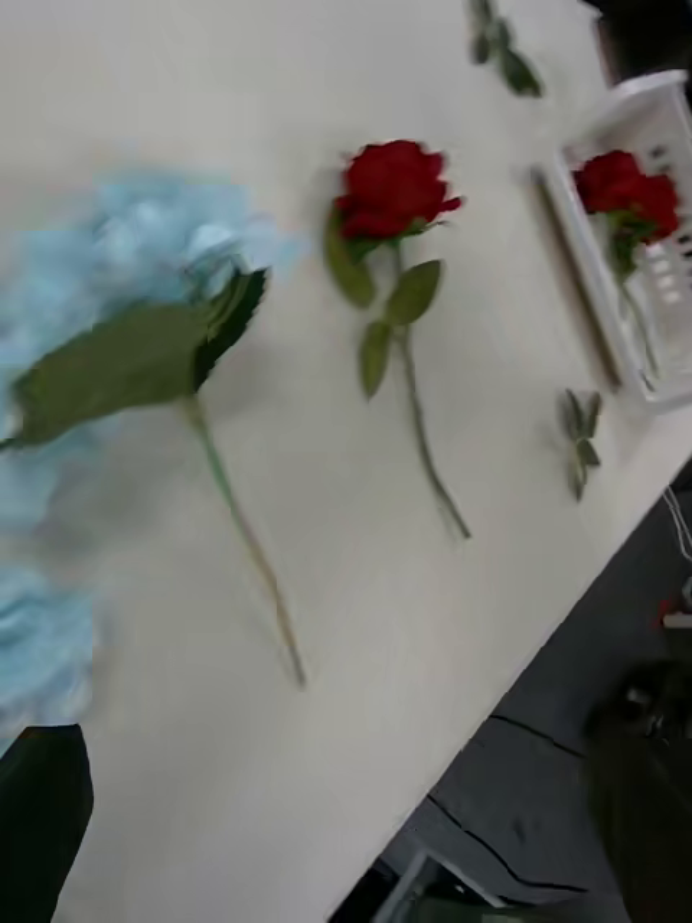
the red rose at (381, 191) breadth: 81 millimetres
the leaf sprig at (580, 421) vs the red rose at (381, 191) closest: the red rose
